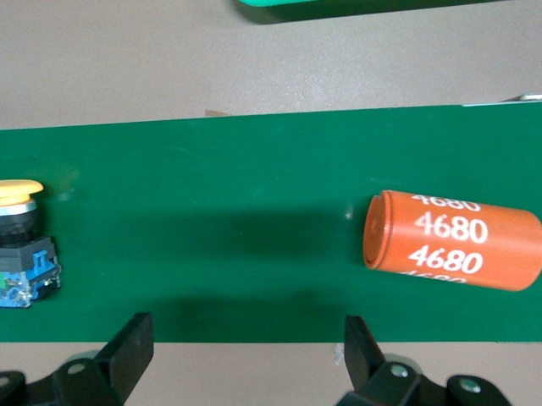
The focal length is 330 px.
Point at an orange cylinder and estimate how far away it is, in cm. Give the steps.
Pixel: (450, 240)
Opposite edges: (448, 281), (460, 200)
Apparent span = √((460 − 448)² + (281 − 200)²) = 82 px
Physical span ≈ 4.5 cm
Depth = focal length × physical span ÷ apparent span = 330 × 4.5 ÷ 82 = 18.1 cm
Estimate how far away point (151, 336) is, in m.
0.150
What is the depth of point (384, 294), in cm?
20.9
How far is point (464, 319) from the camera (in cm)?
20.7
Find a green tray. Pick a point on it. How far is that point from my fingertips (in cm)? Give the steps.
Where the fingertips would meet: at (251, 323), depth ≈ 16.4 cm
Green tray: at (218, 226), depth ≈ 21.0 cm
Forward = object depth − fingertip depth = 21.0 − 16.4 = 4.6 cm
Right of the fingertips ≈ -2.4 cm
Down from the fingertips ≈ -4.6 cm
Distance = √(forward² + right² + down²) = √(4.6² + (-2.4)² + (-4.6)²) = 6.9 cm
